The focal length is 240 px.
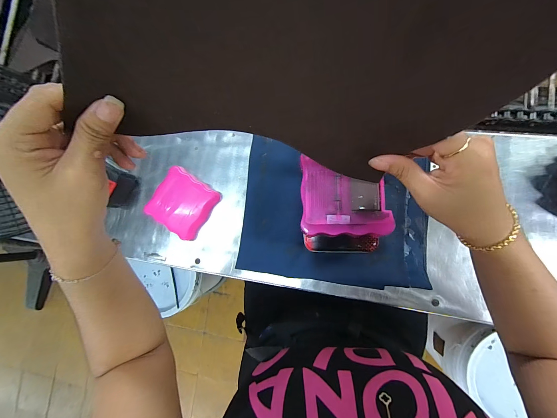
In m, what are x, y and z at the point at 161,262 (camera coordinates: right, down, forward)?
(-0.219, 0.100, 0.456)

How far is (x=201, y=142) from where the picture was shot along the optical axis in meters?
0.472

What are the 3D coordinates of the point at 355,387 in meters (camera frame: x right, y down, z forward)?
(0.070, 0.161, 0.220)

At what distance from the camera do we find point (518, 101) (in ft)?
1.329

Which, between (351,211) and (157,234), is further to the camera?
(157,234)

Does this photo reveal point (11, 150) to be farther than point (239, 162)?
No

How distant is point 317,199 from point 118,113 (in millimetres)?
210

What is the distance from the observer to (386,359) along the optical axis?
0.249m

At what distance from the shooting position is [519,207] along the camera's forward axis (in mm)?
379

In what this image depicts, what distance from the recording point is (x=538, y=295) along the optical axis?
0.738 feet

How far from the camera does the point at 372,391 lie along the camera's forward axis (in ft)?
0.705

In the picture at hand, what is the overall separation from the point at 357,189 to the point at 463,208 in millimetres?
113

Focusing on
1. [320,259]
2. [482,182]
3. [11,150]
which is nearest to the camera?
[11,150]

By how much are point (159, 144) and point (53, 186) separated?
363mm

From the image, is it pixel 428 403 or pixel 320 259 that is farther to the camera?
pixel 320 259

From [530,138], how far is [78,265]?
2.021ft

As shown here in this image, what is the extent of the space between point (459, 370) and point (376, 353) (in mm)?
711

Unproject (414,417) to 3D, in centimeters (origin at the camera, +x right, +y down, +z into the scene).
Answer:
(10.9, 16.6, 19.5)

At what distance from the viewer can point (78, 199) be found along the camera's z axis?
0.164 meters

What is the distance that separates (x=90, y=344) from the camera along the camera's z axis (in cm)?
25.4

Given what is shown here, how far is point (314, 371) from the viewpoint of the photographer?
236 mm

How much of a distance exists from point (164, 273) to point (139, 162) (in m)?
0.537

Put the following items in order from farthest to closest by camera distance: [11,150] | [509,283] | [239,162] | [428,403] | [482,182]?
[239,162]
[509,283]
[428,403]
[482,182]
[11,150]
